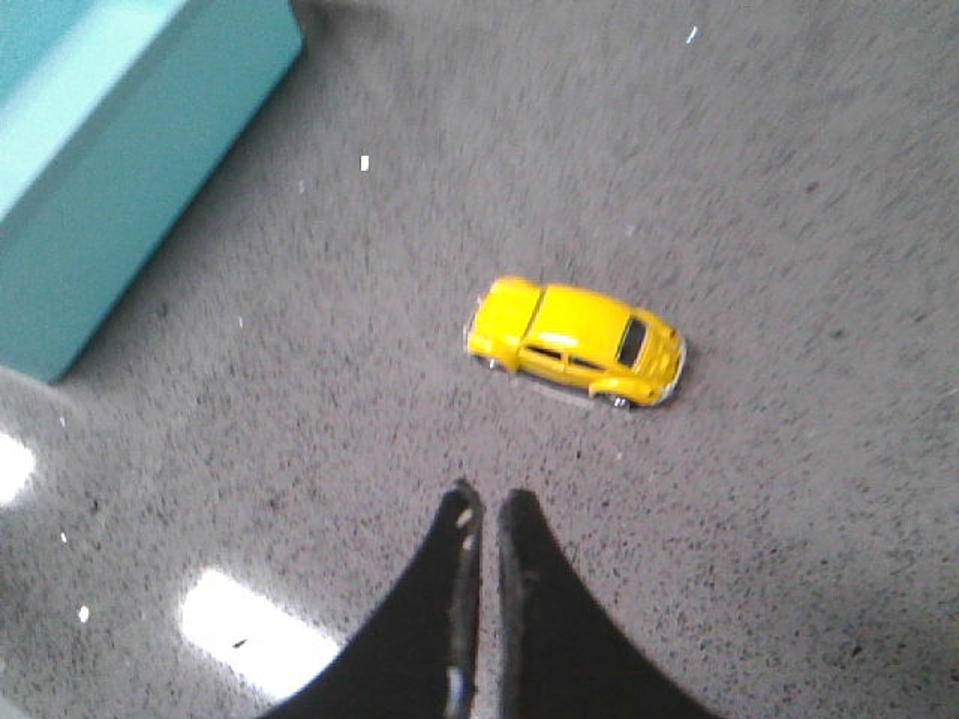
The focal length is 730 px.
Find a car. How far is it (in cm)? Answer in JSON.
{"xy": [567, 336], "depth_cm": 35.2}
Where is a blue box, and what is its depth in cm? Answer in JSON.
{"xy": [128, 96], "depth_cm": 41.3}
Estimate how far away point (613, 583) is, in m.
0.333
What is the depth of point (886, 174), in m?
0.395
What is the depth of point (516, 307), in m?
0.371
